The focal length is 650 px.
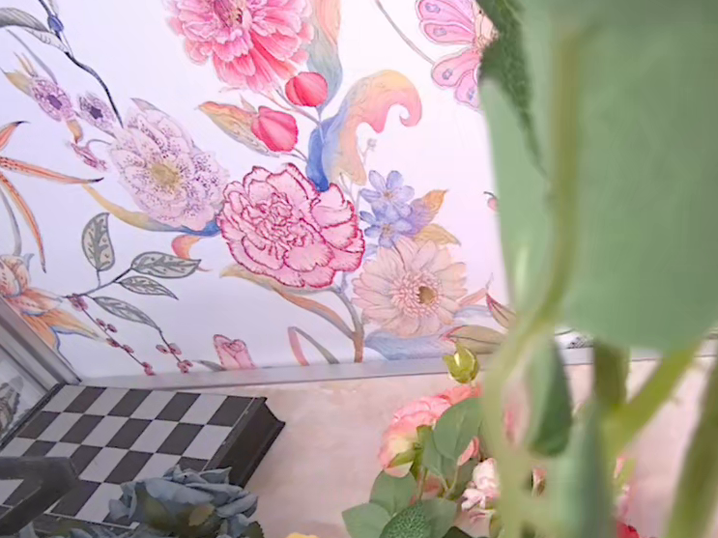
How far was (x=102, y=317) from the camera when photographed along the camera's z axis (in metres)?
0.872

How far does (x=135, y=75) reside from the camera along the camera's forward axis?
2.087 ft

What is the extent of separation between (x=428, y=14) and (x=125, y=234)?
414 mm

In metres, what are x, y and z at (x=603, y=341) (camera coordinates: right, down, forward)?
(0.027, 0.007, 0.067)

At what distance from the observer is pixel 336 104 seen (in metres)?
0.568

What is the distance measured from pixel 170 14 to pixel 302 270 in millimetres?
230

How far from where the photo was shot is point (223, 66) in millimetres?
593

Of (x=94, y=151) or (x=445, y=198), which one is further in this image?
(x=94, y=151)

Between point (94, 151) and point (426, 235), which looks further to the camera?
point (94, 151)

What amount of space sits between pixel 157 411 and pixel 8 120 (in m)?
0.284

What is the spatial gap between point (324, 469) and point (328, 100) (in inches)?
12.17

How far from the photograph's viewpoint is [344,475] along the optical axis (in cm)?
61.6

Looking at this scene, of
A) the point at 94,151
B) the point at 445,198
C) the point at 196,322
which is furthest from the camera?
the point at 196,322

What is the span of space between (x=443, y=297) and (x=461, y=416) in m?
0.178

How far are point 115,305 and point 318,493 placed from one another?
0.356 meters

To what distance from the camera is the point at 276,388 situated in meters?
0.752

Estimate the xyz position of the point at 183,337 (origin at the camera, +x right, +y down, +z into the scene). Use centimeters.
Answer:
(-18.7, 7.8, 84.2)

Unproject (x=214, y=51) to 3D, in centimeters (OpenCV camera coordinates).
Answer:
(-10.2, -15.7, 58.8)

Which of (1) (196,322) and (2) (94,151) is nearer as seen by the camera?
(2) (94,151)

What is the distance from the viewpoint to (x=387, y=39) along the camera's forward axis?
0.516 meters

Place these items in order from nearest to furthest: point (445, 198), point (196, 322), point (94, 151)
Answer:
point (445, 198)
point (94, 151)
point (196, 322)

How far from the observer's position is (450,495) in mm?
480

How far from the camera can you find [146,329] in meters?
0.856
